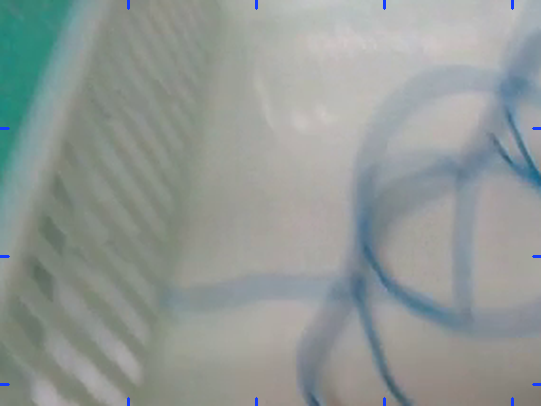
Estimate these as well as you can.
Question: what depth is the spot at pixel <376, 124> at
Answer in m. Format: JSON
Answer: {"result_m": 0.306}

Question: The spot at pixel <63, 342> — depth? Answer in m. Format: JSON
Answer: {"result_m": 0.206}

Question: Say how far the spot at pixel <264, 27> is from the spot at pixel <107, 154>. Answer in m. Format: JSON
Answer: {"result_m": 0.152}

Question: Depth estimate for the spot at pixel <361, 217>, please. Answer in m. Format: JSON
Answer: {"result_m": 0.274}

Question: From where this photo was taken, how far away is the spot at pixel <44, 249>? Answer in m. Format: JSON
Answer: {"result_m": 0.207}

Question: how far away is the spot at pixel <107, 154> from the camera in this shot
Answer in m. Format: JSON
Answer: {"result_m": 0.253}

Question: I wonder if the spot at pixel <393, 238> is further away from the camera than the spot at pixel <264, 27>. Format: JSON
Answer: {"result": false}

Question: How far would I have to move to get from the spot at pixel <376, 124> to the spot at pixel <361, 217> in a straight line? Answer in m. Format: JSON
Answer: {"result_m": 0.050}

